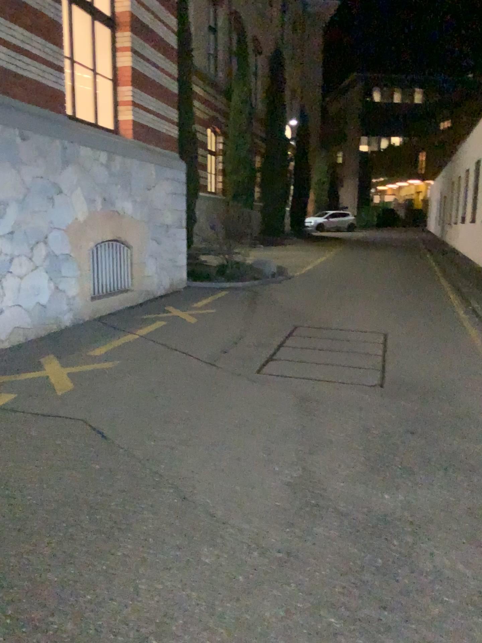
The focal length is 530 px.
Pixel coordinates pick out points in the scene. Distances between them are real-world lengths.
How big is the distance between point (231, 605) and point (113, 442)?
64.3 inches

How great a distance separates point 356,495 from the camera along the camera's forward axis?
2.93 m

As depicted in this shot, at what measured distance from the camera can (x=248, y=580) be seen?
2.24 metres

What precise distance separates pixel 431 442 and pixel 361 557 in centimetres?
144

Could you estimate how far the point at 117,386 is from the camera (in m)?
4.55

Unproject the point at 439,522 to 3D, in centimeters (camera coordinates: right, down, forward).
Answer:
(101, 105, 269)

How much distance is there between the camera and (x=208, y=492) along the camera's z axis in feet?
9.59

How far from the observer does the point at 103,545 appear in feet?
8.00

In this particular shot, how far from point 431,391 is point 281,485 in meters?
2.07

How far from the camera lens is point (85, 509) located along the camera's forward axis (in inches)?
107

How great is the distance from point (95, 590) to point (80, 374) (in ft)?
9.53

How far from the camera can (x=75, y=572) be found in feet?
7.40

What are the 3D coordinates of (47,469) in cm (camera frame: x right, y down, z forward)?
(-112, 91, 311)

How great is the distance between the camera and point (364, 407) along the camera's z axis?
422 cm

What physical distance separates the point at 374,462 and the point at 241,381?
1.71 meters

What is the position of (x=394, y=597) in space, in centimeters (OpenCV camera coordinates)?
(62, 115, 216)

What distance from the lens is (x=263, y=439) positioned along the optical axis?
3604mm
